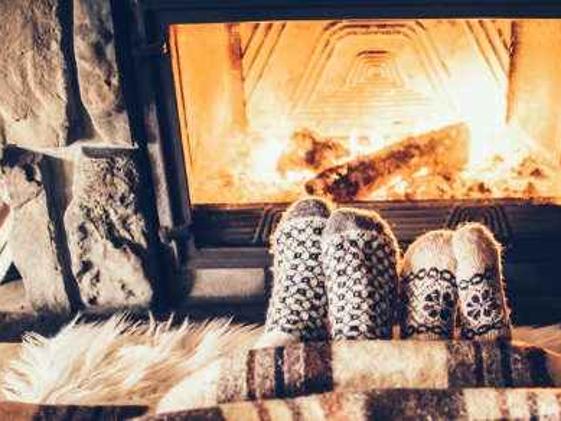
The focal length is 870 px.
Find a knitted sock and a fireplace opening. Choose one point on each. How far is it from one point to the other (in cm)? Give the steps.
Knitted sock: at (297, 276), depth ≈ 129.7 cm
Fireplace opening: at (381, 108), depth ≈ 148.6 cm
Offset across the image ≈ 30.0 cm
Depth offset = 148.6 − 129.7 = 18.9 cm
Total distance = √(offset across the image² + depth offset²) = √(30.0² + 18.9²) = 35.5 cm
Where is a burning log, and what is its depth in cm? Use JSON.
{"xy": [395, 163], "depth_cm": 149.2}
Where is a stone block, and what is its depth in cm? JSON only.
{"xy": [33, 228], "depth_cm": 138.9}
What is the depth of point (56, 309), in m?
1.456
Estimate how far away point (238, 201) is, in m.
1.482
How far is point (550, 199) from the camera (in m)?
1.475
